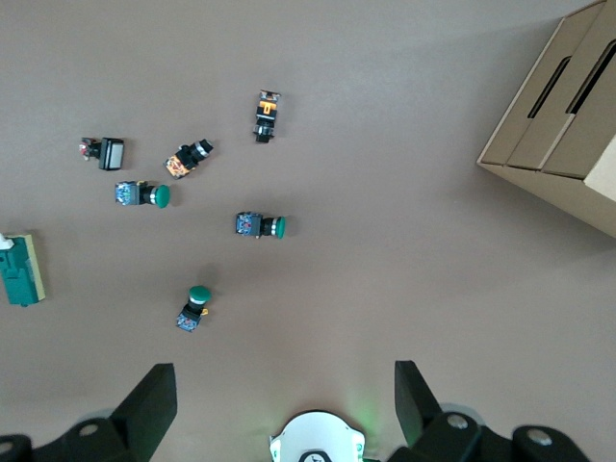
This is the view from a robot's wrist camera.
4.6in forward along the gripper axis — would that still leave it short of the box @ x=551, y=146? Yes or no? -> yes
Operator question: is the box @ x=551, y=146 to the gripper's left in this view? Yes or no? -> no
